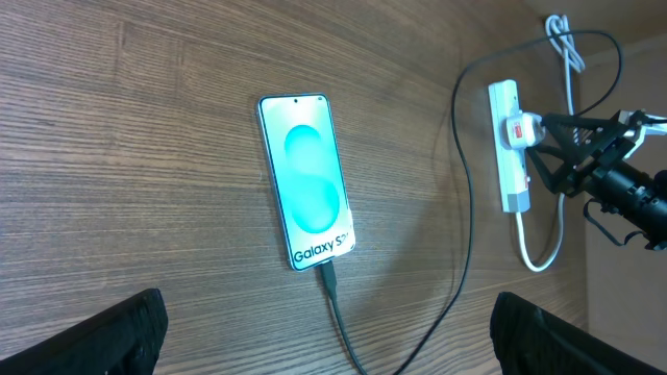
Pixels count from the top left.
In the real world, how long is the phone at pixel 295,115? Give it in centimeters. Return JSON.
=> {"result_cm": 14.4}
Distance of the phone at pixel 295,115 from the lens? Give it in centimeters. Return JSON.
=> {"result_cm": 28.3}
